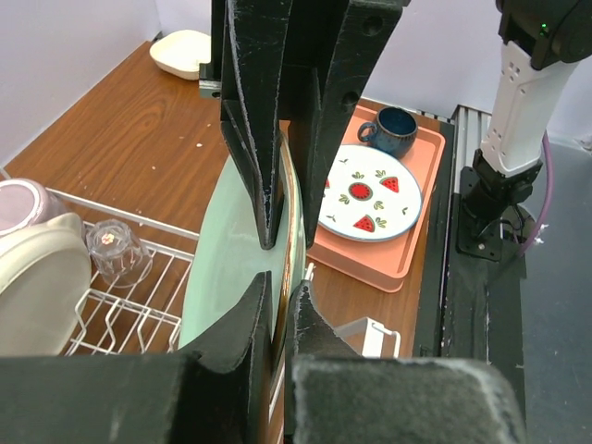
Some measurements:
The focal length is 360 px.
Seen from the camera, point (248,27) lies at a depth of 125 mm.
In the real scene, point (498,288) and point (318,35) are separated by 528 mm, point to point.
Point (318,35) is at a depth of 148 mm.
Comparing point (498,288) with point (562,30), the object at greater depth is point (498,288).
The z-distance from the camera to point (493,95) is 767 mm.
From the viewpoint of this photo, point (37,312) is 345 mm away.
